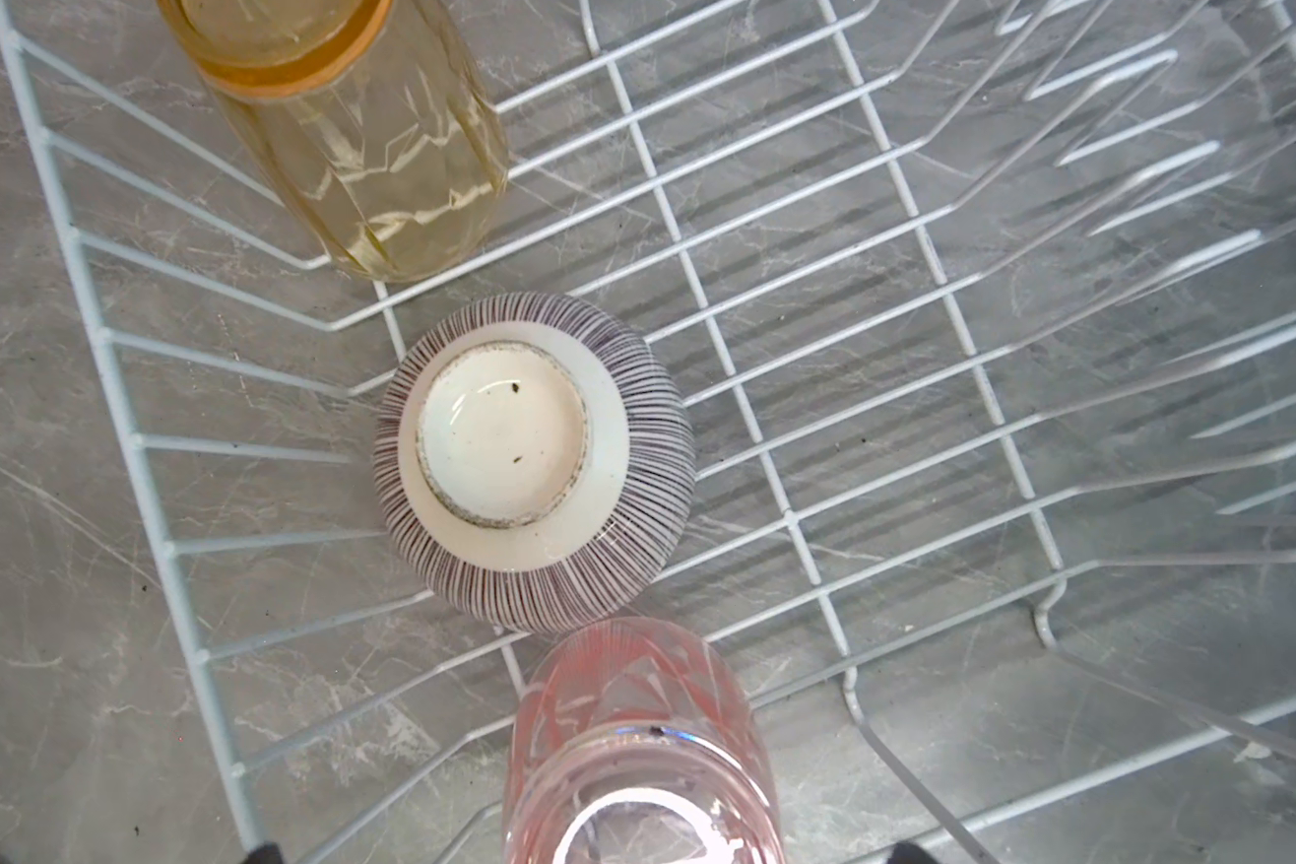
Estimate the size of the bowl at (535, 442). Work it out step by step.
True size ≈ 9.8 cm
Opposite edges: (454, 604), (614, 319)
Apparent size = √((614 − 454)² + (604 − 319)²) = 327 px
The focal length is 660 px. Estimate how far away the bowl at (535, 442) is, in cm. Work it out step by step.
Distance = focal length × true size / apparent size = 660 × 9.8 / 327 = 19.8 cm
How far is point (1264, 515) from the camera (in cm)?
24.7
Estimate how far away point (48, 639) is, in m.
0.28
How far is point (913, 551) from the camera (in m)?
0.24
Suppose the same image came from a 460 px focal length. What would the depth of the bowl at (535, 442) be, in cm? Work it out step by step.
Distance = focal length × true size / apparent size = 460 × 9.8 / 327 = 13.8 cm
